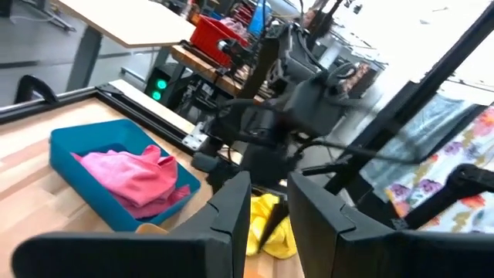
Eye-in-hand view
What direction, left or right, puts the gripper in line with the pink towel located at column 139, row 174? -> The answer is left.
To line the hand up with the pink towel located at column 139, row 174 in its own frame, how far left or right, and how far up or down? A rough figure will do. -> Go 9 inches left and 6 inches down.
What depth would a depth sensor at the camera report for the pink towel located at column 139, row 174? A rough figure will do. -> I'd estimate 19 inches.
